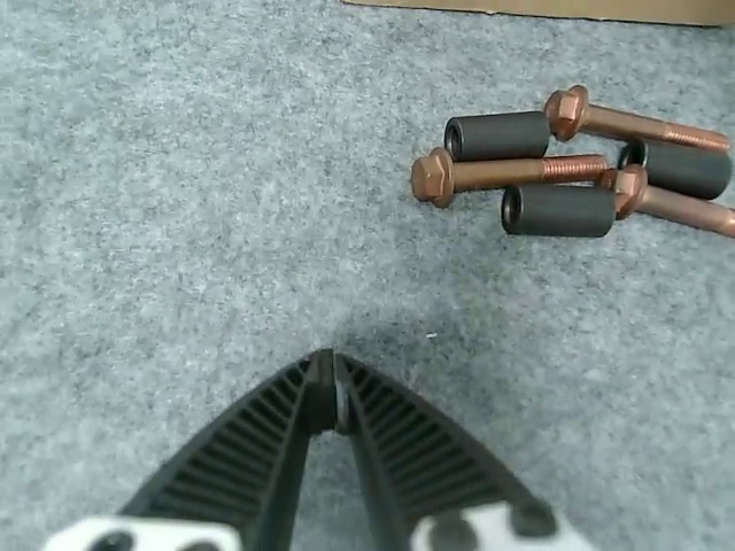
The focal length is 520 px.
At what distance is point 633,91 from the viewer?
0.723 ft

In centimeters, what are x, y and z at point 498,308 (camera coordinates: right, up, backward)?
(4.5, -1.1, -17.6)

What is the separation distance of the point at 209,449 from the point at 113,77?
6.30 inches

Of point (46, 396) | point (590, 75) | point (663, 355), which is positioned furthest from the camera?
point (590, 75)

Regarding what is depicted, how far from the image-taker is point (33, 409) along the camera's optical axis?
14.9 cm

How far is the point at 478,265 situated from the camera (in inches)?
7.13

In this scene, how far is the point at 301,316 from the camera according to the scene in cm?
16.8

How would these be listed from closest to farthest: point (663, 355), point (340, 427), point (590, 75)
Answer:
1. point (340, 427)
2. point (663, 355)
3. point (590, 75)

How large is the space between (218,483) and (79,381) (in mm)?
90

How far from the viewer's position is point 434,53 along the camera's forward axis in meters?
0.22

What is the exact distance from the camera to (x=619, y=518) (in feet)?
0.51

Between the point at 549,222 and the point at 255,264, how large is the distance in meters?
0.10

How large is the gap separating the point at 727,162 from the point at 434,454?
17.0 centimetres

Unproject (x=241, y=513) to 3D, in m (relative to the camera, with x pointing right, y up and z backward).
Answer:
(-0.019, -0.037, -0.081)

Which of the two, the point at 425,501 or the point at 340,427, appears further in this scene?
the point at 340,427

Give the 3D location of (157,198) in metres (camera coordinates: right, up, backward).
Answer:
(-0.071, 0.027, -0.178)

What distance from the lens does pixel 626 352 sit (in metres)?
0.17

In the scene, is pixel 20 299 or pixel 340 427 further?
pixel 20 299

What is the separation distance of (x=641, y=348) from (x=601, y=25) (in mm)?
149

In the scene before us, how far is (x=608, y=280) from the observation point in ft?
0.61

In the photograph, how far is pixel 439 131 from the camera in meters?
0.20

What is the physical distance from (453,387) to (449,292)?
32 mm

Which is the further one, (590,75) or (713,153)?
(590,75)
